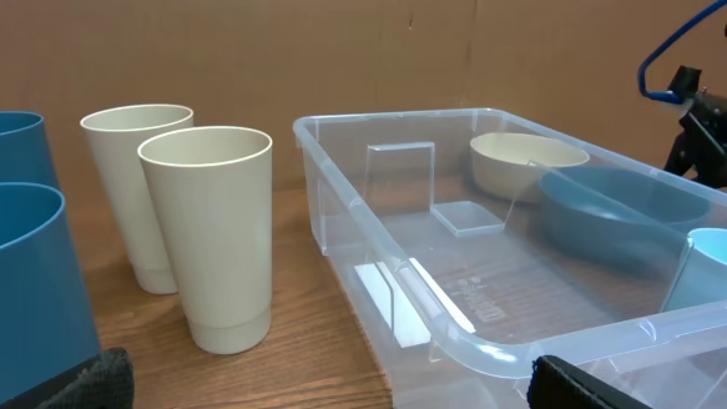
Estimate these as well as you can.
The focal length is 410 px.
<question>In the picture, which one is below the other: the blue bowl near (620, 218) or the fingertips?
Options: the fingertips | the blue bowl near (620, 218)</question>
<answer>the fingertips</answer>
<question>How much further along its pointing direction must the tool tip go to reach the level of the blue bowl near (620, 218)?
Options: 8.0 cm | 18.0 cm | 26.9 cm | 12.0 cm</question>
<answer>26.9 cm</answer>
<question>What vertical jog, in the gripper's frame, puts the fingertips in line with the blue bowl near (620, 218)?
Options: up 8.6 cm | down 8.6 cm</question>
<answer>down 8.6 cm</answer>
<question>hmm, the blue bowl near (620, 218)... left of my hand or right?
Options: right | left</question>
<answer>right</answer>
